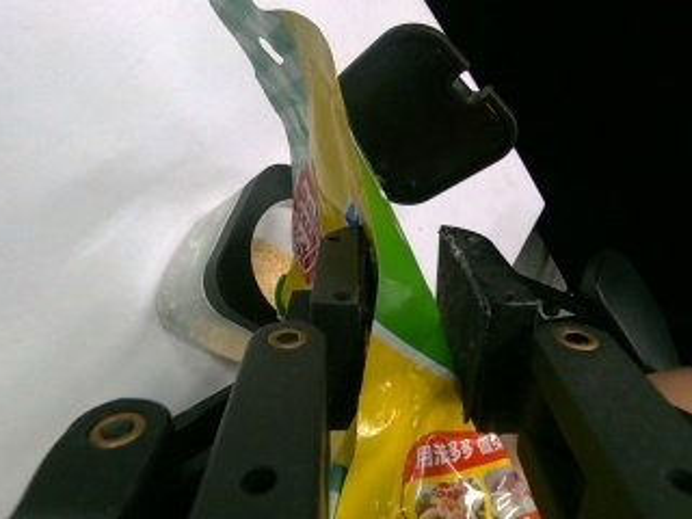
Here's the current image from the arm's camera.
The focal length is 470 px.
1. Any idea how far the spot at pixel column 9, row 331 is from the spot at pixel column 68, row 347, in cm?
2.3 cm
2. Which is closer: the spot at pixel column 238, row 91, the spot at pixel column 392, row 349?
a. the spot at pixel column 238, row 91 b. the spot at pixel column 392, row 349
b. the spot at pixel column 392, row 349
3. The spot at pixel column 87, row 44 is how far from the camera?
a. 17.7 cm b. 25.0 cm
b. 25.0 cm
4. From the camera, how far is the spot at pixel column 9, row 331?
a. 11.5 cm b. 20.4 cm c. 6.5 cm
b. 20.4 cm
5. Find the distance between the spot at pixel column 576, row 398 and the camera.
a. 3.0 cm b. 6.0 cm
b. 6.0 cm
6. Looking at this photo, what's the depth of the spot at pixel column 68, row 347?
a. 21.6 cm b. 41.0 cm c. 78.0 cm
a. 21.6 cm
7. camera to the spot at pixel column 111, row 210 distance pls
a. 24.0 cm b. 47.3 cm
a. 24.0 cm
